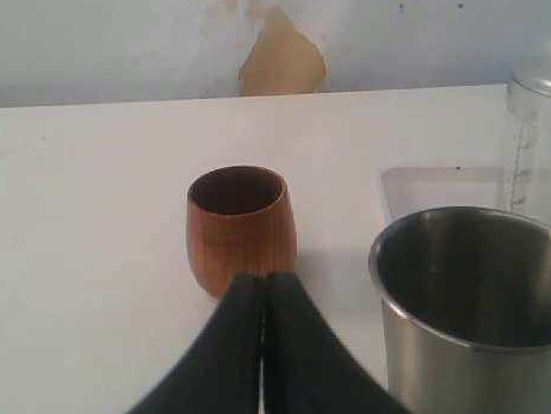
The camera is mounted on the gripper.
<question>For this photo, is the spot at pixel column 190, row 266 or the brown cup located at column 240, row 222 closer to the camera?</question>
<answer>the brown cup located at column 240, row 222</answer>
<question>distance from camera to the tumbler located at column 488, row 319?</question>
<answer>336 mm</answer>
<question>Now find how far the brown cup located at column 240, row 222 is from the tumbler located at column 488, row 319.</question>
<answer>148 mm</answer>
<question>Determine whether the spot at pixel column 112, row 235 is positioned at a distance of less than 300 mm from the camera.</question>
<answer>nope</answer>
